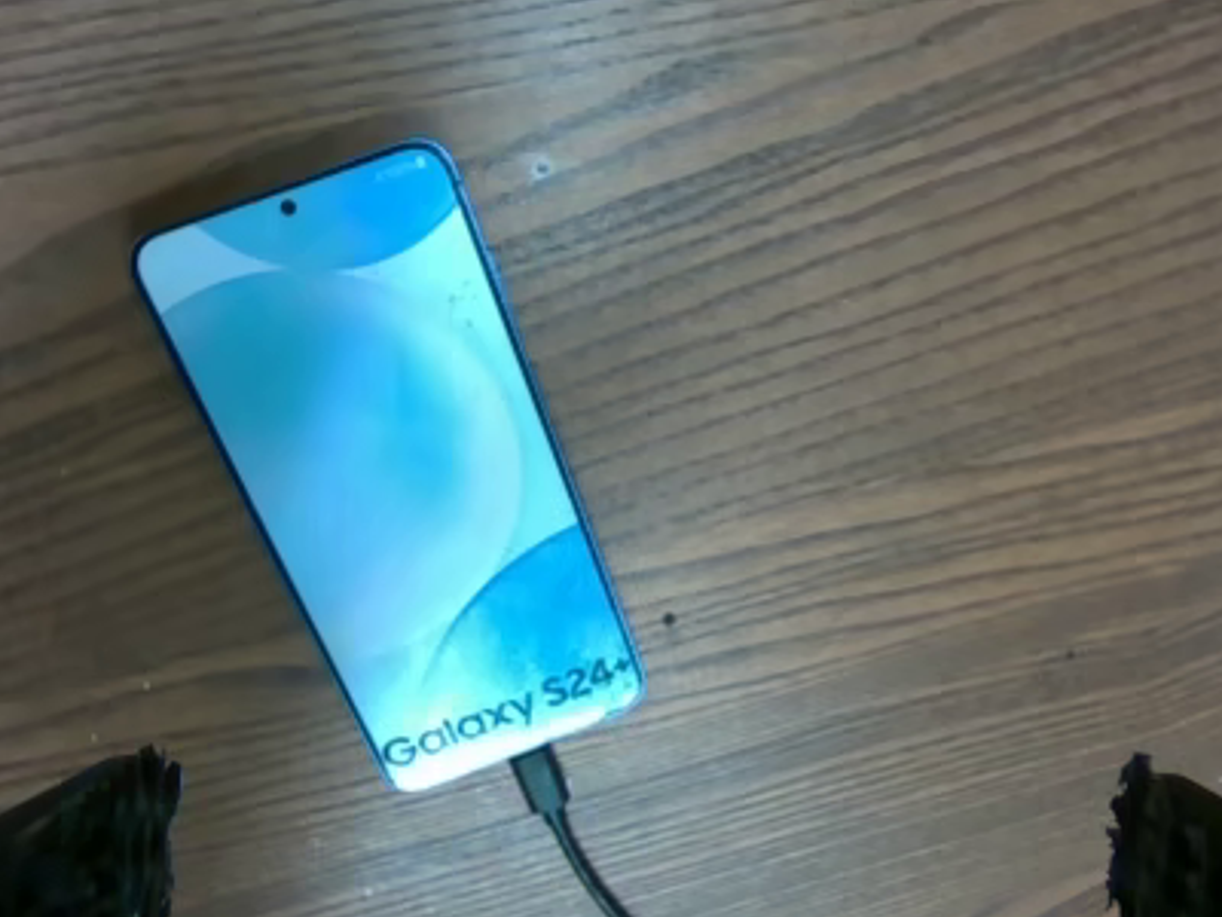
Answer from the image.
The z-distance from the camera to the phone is 0.226 m.
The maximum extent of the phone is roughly 0.157 m.
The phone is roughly 0.074 m across.
